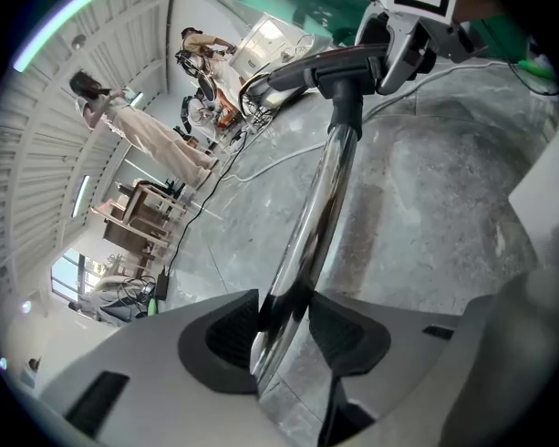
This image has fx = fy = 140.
Of the point at column 367, row 125 and the point at column 386, row 250, the one sitting further away is the point at column 367, row 125.
The tube at pixel column 324, row 193 is at a depth of ten centimetres.
By my estimate, the point at column 168, row 174 is three hundred ninety centimetres from the camera.
Of the point at column 185, row 286 and the point at column 280, row 176, the more distant from the viewpoint is the point at column 185, row 286.
